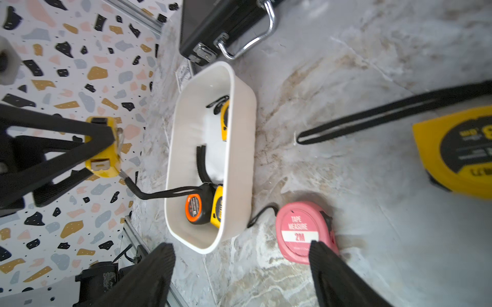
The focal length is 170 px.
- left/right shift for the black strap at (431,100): 5.9 inches right.
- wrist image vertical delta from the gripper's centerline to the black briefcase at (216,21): 5.5 inches up.
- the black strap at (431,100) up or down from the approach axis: Up.
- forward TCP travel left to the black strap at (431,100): 3.1 inches.
